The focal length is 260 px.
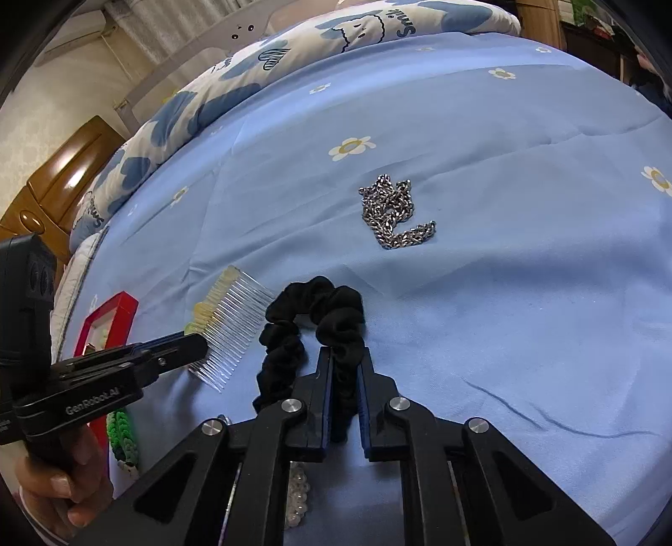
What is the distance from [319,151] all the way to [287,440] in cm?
27.3

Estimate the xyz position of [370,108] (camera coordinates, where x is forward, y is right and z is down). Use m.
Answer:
(0.290, 0.044, -0.218)

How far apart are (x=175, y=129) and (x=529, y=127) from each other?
2.985 feet

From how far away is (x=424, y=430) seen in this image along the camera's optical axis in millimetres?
59

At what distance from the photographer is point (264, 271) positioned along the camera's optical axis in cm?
19.0

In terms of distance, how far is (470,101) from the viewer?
0.228 metres

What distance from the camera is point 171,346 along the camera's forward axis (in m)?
0.141

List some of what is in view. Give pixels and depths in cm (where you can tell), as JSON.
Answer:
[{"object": "blue bed sheet", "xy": [526, 294], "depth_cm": 10.2}, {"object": "black scrunchie", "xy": [313, 327]}]

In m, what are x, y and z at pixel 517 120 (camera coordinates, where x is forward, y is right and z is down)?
(0.183, 0.184, -0.161)

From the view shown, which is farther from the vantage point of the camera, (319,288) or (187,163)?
(187,163)

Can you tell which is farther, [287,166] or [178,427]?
[287,166]

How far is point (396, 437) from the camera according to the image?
6.3cm

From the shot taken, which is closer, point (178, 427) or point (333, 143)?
point (178, 427)

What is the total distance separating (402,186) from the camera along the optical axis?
0.186m

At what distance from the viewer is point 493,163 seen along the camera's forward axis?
6.44 inches

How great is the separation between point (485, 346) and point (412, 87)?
0.362 meters

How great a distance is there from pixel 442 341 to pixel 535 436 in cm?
6.4

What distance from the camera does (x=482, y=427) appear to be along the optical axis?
0.187 feet
